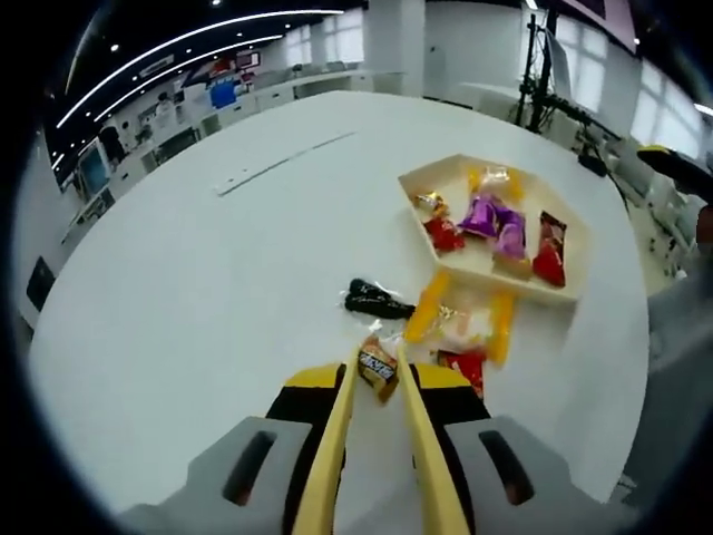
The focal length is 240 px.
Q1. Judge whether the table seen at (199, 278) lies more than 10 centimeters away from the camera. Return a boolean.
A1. true

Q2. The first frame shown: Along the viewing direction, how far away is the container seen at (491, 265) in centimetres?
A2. about 18.1 centimeters

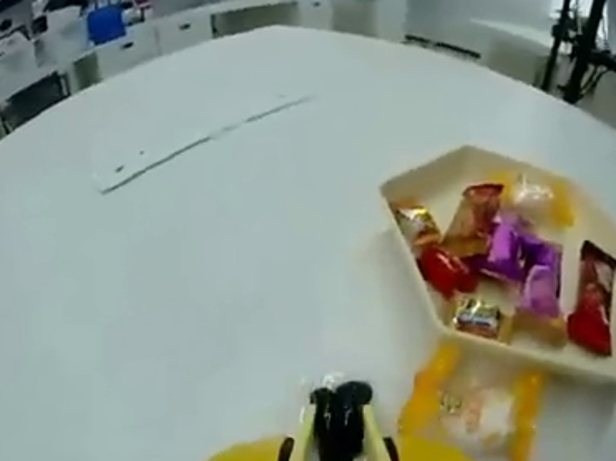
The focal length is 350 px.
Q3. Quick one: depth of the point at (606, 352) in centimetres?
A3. about 14.5 centimeters

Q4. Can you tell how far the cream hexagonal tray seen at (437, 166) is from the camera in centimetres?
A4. about 26.2 centimeters

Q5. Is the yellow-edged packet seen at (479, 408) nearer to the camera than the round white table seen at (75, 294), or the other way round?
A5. the yellow-edged packet

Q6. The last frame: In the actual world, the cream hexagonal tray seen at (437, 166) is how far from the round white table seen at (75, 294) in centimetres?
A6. about 29.4 centimeters

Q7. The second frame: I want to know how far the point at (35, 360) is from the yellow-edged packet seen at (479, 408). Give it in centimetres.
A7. about 27.1 centimeters

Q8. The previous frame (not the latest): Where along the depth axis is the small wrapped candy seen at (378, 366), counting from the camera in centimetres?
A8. about 12.0 centimeters

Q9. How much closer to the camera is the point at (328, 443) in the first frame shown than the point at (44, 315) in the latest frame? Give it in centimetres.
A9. 15.2 centimeters

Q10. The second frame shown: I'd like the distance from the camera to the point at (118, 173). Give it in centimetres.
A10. about 33.9 centimeters

